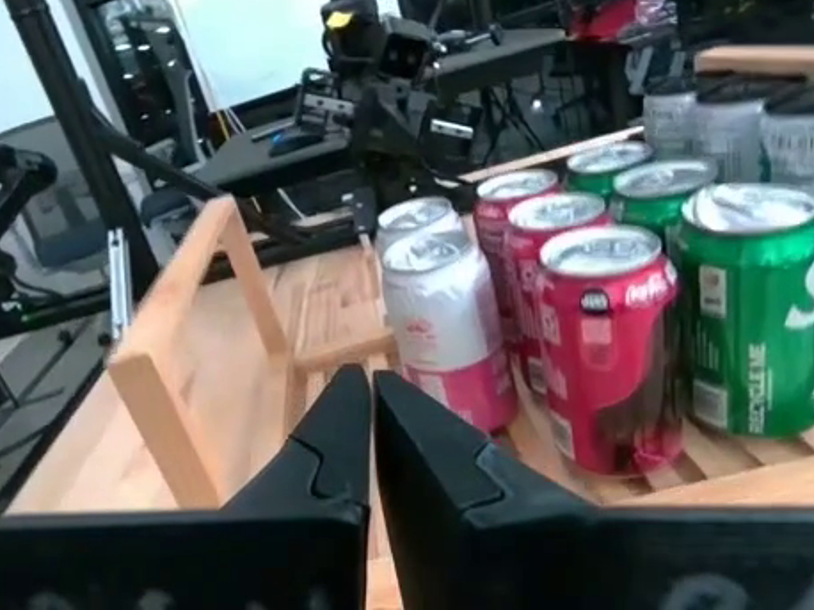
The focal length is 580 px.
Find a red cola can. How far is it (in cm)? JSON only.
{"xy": [606, 296], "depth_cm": 25.8}
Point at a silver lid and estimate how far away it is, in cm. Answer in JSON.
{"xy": [736, 208], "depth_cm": 26.9}
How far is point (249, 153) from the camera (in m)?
1.319
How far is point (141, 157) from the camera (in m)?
0.734
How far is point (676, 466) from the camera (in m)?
0.304
